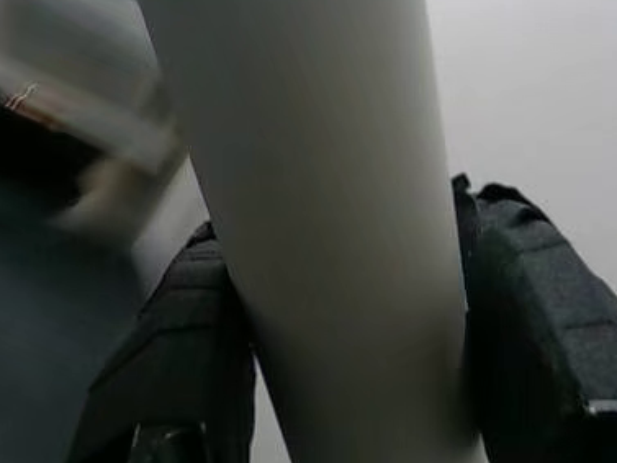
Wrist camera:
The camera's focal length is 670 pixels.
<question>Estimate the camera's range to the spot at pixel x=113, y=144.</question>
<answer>About 32.6 inches</answer>
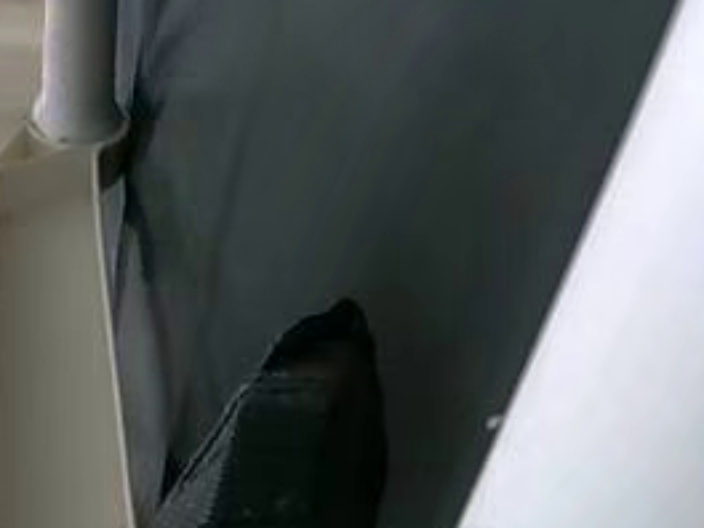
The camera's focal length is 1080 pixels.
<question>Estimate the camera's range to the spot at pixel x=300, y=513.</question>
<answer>About 2.7 inches</answer>
